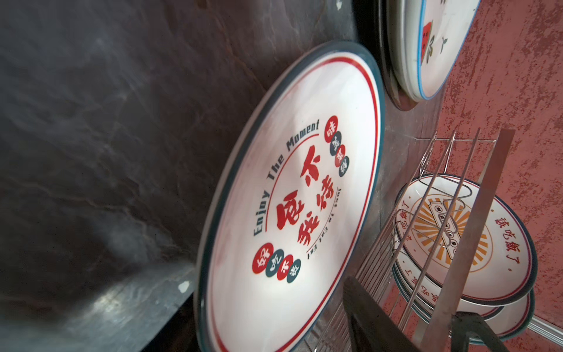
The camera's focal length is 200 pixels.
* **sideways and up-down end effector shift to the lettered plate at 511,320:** Right 36 centimeters / down 23 centimeters.
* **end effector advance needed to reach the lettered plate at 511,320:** 11 centimeters.
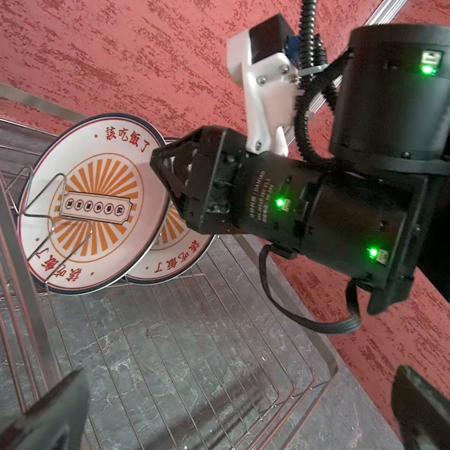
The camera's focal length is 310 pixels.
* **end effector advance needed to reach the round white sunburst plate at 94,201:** 23 centimeters.
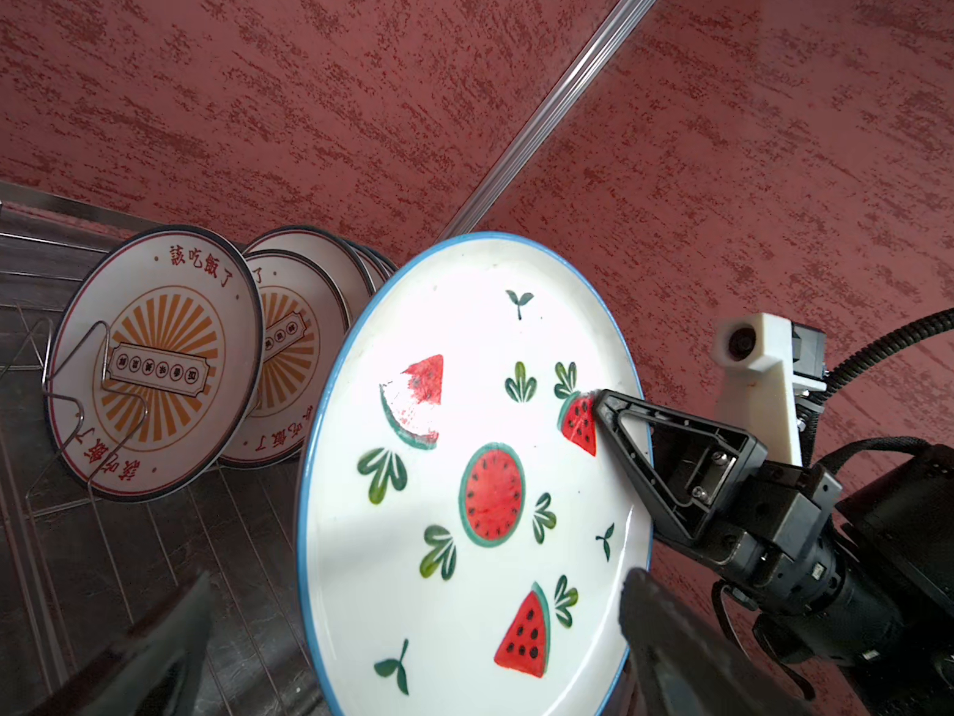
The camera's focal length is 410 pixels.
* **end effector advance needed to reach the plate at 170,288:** 23 centimeters.
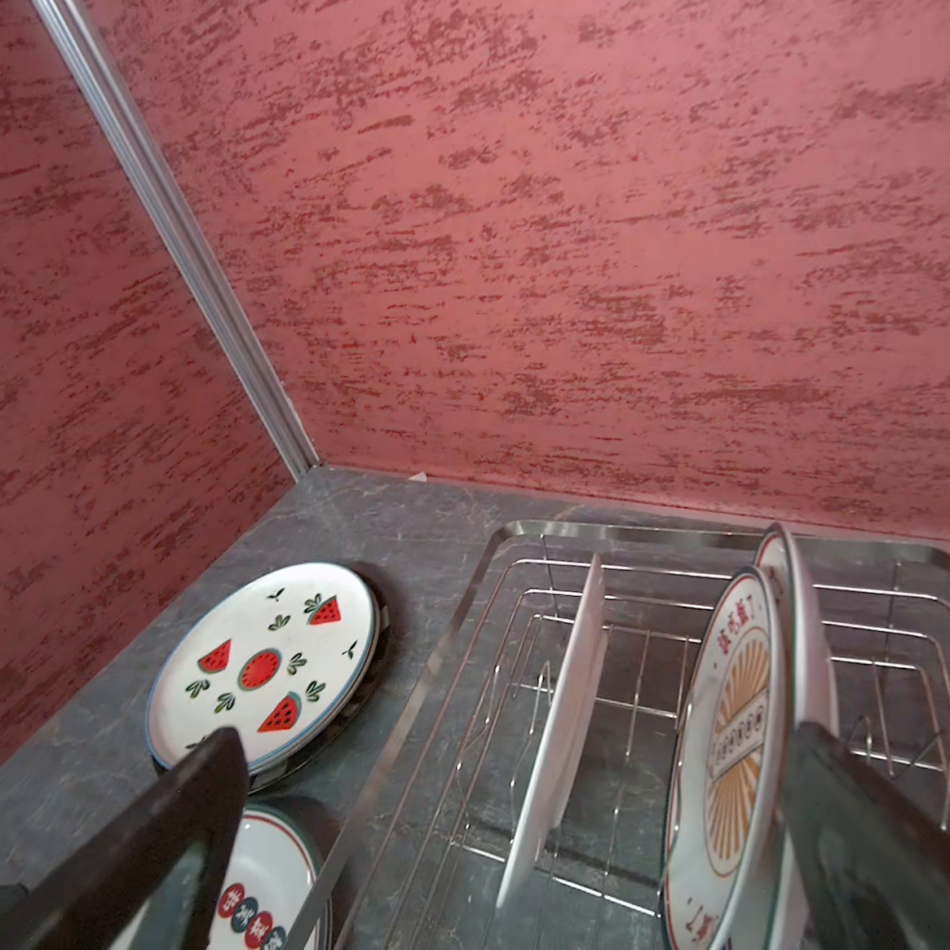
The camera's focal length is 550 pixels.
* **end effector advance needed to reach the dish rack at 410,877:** 14 centimeters.
